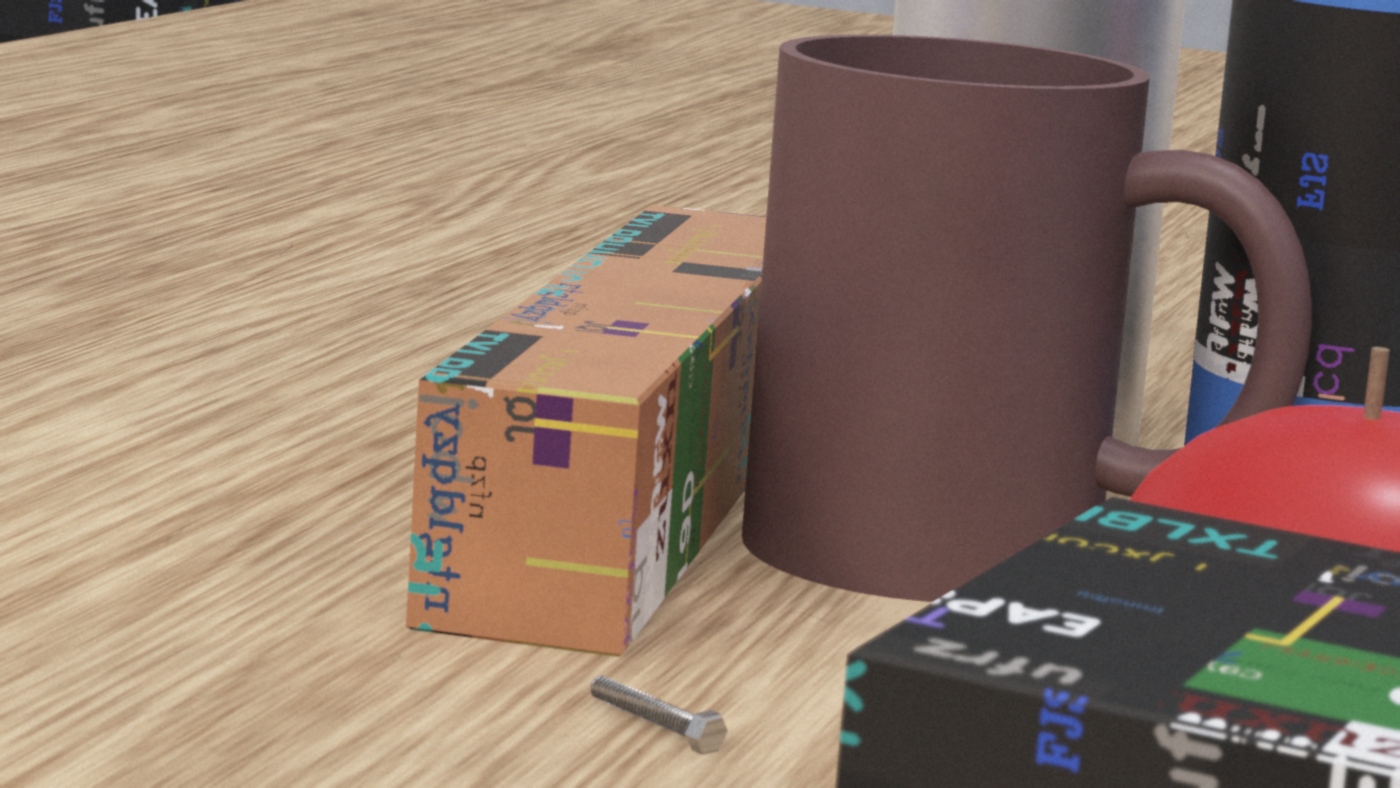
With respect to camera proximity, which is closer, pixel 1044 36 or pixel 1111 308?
pixel 1111 308

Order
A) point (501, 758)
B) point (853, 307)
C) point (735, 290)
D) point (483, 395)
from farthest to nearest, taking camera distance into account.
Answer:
point (735, 290), point (853, 307), point (483, 395), point (501, 758)

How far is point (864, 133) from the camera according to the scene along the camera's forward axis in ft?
1.931

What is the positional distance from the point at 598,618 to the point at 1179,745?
220 mm

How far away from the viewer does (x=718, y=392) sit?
2.044 feet

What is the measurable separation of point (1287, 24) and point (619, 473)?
16.1 cm

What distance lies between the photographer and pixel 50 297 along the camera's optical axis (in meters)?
0.808

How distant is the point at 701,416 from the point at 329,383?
158 millimetres

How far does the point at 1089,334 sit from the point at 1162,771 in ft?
0.855

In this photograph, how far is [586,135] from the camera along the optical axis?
113.0 cm

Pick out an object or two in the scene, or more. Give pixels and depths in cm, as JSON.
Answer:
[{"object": "mug", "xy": [966, 303], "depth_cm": 59.0}, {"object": "bolt", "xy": [664, 714], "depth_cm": 51.7}]

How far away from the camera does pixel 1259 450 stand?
1.486 feet

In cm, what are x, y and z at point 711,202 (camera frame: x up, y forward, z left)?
(6.1, 101.4, -0.4)

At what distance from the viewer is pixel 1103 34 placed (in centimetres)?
69.4

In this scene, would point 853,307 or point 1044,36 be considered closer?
point 853,307

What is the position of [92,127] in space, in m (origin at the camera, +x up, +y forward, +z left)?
(0.089, 1.070, 0.203)

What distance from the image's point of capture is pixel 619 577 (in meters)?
0.553

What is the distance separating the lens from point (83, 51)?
1.246 m
